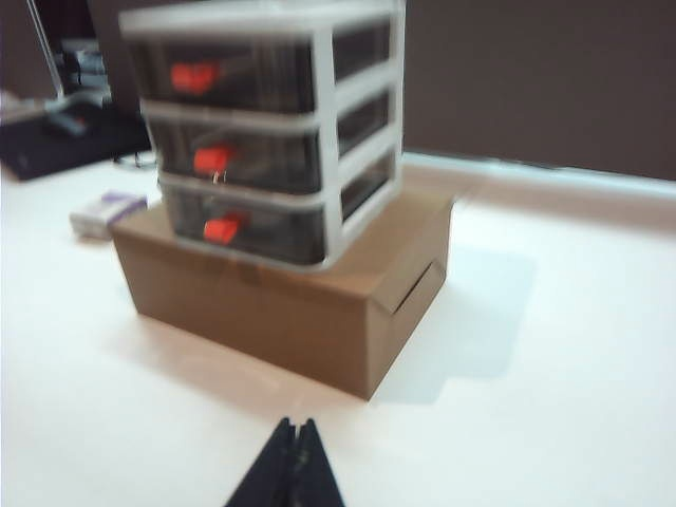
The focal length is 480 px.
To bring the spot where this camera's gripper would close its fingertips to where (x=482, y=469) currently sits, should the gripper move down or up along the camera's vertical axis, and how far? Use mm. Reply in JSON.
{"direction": "down", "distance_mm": 91}

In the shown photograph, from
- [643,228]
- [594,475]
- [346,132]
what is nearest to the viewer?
[594,475]

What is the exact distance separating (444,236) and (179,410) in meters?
0.247

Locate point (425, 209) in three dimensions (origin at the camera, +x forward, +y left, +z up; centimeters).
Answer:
(38.9, -6.6, 3.4)

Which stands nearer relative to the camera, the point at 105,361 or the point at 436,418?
the point at 436,418

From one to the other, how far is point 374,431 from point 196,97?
232 mm

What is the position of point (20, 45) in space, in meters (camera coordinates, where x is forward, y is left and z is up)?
(1.154, 0.779, 0.497)

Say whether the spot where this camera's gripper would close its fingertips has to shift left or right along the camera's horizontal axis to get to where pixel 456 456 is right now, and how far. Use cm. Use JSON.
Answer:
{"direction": "right", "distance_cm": 7.7}

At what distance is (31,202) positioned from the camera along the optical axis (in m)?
0.663

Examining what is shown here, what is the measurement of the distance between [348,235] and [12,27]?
1.234 metres

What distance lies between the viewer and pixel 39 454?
30.7cm

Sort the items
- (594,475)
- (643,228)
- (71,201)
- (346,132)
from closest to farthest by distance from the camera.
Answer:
(594,475) → (346,132) → (643,228) → (71,201)

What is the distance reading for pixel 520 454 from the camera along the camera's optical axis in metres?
0.293

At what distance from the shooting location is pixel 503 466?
0.939ft

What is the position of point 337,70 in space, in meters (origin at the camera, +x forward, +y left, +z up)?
(0.291, 0.004, 0.110)

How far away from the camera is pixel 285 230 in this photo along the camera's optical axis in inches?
11.81

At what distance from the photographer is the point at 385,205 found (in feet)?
1.300

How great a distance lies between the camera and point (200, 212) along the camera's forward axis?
12.81 inches

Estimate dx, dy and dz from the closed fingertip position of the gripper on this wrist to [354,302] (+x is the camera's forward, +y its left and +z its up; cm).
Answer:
(19.6, -1.5, 0.6)

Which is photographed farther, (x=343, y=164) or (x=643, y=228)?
(x=643, y=228)

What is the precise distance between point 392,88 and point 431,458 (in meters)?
0.259

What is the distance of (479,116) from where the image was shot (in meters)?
0.644

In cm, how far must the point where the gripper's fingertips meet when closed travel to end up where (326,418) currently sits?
23.8

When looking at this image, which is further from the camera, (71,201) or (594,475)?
(71,201)

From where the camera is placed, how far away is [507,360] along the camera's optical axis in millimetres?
363

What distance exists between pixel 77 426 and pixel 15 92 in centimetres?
121.5

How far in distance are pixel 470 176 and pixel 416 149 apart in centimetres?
9.4
